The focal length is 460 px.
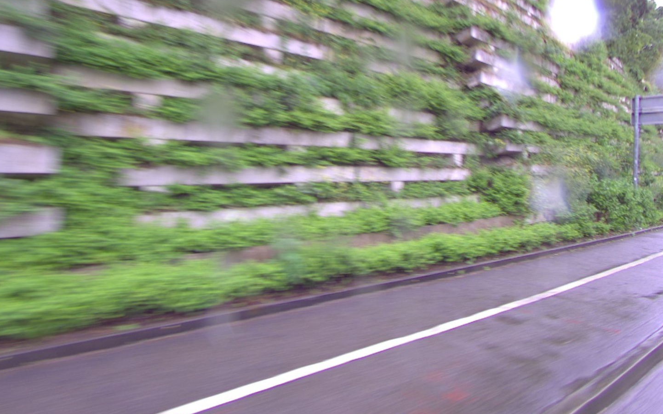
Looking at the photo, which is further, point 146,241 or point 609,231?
point 609,231

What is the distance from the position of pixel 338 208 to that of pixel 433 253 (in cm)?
175

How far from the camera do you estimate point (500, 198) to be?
10.7 metres

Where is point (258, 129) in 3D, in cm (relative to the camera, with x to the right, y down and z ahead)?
(-113, -116, 697)

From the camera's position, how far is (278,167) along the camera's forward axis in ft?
23.3

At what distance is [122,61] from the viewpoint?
220 inches

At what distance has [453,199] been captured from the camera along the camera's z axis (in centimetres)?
988

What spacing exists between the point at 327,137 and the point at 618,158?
1448cm

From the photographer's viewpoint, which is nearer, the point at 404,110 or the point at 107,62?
the point at 107,62

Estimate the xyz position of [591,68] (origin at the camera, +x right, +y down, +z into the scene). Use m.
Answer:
(10.12, -5.20, 17.60)

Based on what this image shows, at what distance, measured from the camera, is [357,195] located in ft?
26.4

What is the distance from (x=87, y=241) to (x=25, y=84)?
1641 mm

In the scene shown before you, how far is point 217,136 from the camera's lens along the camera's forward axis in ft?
21.5

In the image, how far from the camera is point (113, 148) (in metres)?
5.34

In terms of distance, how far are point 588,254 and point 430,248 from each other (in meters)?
3.97

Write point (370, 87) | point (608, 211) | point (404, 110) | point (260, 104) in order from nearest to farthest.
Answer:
point (260, 104) → point (370, 87) → point (404, 110) → point (608, 211)

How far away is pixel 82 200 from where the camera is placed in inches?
183

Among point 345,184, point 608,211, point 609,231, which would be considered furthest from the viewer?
point 608,211

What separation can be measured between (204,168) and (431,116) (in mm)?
5754

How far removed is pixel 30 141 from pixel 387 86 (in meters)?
6.47

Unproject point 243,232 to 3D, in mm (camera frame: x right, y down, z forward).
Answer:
(-1098, 300, 5733)

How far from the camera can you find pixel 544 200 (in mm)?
11263
